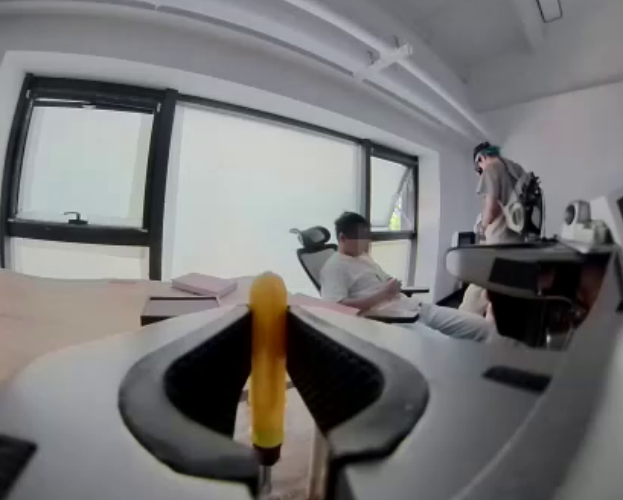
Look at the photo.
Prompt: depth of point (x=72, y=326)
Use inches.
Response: 16.8 inches.

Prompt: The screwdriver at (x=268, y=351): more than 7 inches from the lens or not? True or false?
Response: False.

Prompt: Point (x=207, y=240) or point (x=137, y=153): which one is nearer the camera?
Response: Point (x=137, y=153).

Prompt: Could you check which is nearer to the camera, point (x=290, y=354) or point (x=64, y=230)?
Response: Point (x=290, y=354).

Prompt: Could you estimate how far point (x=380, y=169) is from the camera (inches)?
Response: 93.9 inches.

